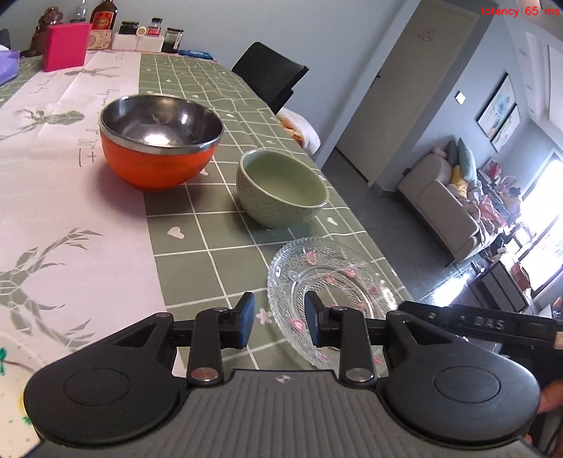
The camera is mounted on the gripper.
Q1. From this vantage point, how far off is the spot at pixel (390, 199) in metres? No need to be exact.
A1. 2.5

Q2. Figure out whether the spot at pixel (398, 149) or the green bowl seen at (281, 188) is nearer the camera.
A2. green bowl seen at (281, 188)

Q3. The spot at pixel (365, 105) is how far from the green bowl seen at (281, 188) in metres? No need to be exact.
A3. 2.6

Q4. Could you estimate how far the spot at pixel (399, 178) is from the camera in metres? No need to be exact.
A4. 2.4

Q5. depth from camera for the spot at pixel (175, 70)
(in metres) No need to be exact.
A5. 0.6

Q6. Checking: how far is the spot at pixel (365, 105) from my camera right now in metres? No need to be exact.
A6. 2.4

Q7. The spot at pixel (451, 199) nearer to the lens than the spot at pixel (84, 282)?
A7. No.

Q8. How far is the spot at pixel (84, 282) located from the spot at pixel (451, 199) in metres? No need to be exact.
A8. 2.5

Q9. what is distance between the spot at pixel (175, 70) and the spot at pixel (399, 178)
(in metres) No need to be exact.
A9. 2.4

